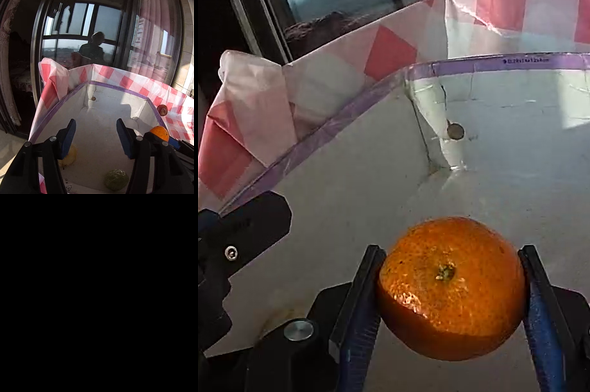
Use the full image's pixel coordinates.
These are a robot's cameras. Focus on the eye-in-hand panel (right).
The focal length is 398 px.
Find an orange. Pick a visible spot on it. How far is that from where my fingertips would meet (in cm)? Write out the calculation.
Where the fingertips would meet: at (454, 269), depth: about 12.9 cm
Orange: at (451, 288), depth: about 9.4 cm
Forward = object depth - fingertip depth = 9.4 - 12.9 = -3.5 cm
Right of the fingertips: about -0.1 cm
Down from the fingertips: about -0.5 cm
Distance = sqrt(forward^2 + right^2 + down^2) = sqrt((-3.5)^2 + (-0.1)^2 + (-0.5)^2) = 3.5 cm
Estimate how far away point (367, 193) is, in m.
0.345
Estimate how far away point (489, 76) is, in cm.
33.3
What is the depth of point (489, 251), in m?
0.101
